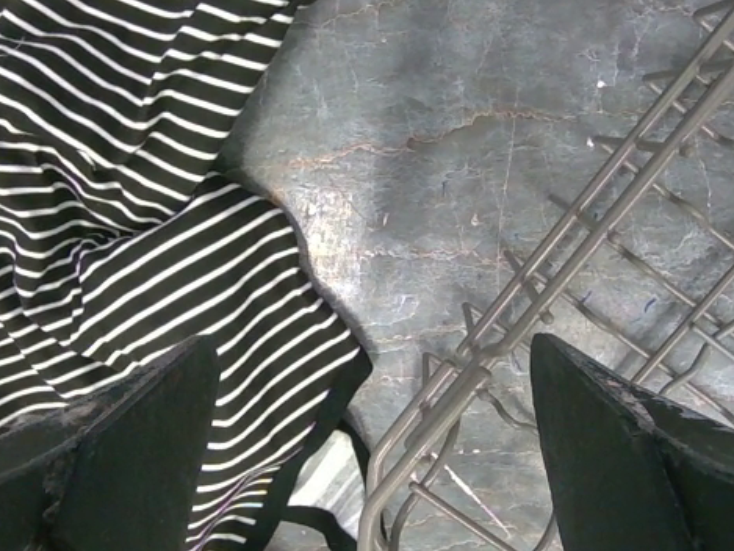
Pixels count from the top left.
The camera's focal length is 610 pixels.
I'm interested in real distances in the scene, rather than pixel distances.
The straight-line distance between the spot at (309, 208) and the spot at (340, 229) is 0.7in.
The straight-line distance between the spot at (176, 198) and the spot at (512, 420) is 7.1in.
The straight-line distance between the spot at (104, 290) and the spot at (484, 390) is 6.7in.
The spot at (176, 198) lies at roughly 9.7in from the camera.
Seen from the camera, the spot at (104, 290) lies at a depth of 10.0in.
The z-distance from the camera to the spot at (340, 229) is 10.8in.
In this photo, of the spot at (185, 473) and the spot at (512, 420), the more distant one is the spot at (512, 420).
